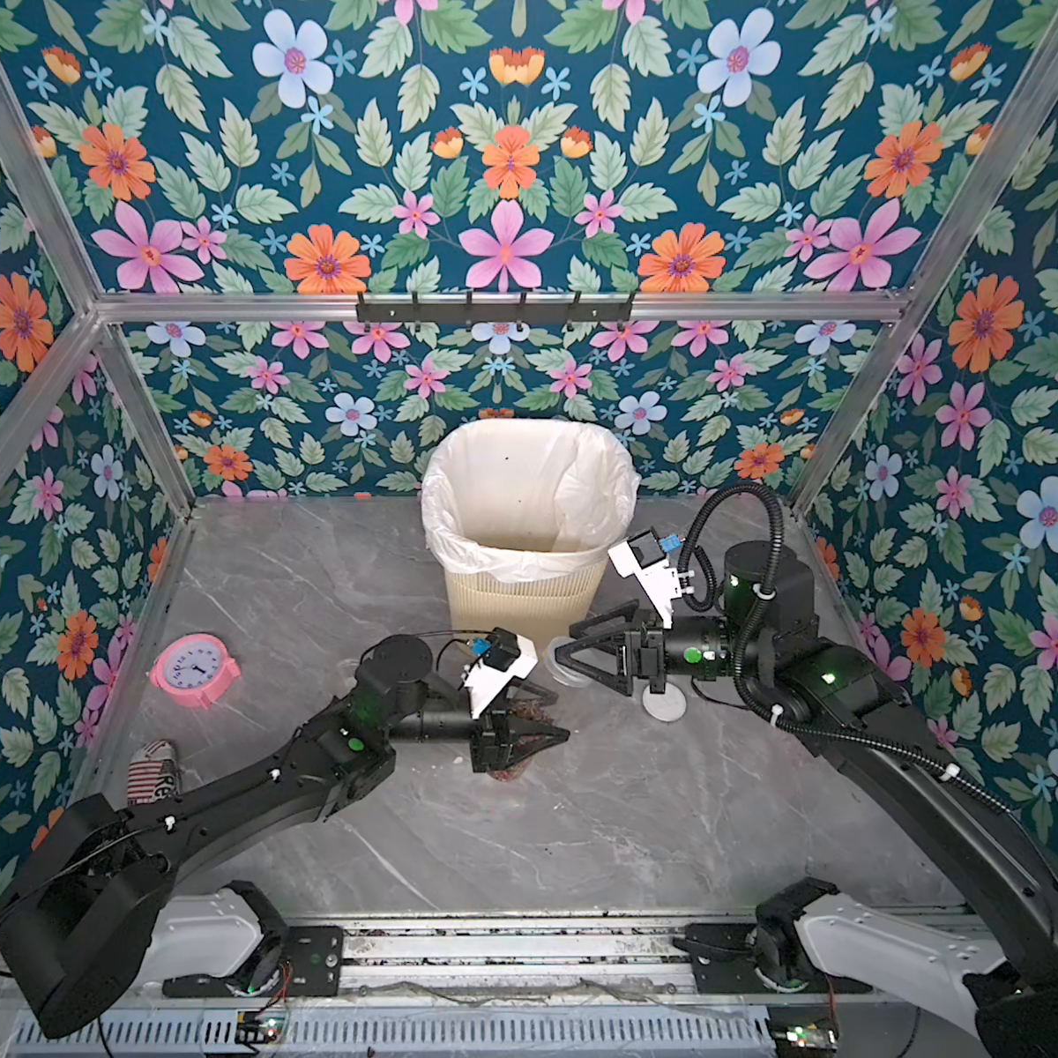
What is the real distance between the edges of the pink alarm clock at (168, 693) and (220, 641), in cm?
10.3
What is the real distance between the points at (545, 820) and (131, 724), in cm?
61.8
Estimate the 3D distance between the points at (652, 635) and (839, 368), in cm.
75.0
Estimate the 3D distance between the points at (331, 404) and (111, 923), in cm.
84.8
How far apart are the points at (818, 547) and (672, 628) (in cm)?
77.8
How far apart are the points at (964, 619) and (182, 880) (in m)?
0.996
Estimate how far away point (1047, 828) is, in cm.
76.4
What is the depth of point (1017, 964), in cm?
42.2
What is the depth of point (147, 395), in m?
1.076
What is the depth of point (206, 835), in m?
0.474
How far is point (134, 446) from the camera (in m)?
1.109
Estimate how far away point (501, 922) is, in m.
0.783
